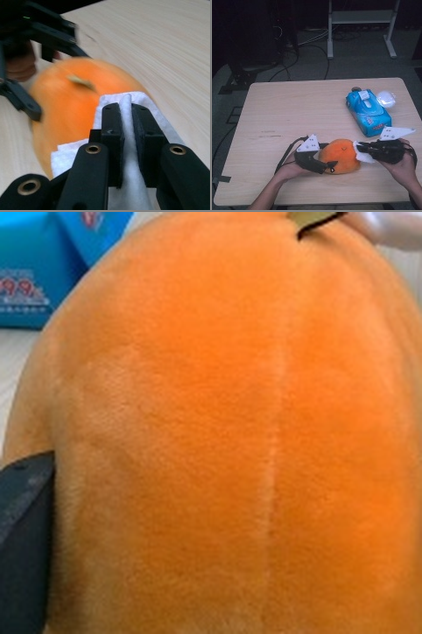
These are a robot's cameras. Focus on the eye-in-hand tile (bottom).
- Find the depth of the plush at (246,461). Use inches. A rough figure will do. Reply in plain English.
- Roughly 3 in.
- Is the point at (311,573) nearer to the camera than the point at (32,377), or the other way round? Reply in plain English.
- Closer: the point at (311,573)
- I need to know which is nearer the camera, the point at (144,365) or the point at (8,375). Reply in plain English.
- Closer: the point at (144,365)
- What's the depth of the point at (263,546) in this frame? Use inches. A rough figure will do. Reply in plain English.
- That's 3 in.
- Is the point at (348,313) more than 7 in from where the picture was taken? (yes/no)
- No
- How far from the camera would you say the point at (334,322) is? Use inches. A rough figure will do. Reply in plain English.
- Estimated at 3 in.
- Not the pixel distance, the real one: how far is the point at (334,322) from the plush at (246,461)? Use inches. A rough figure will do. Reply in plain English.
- Roughly 1 in in a straight line.
